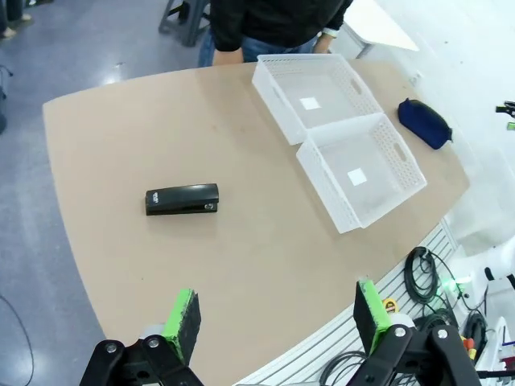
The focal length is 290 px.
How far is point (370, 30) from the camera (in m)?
1.032
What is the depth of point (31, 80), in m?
1.275
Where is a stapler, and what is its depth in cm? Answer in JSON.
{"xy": [182, 200], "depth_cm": 43.1}
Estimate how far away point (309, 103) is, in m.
0.687
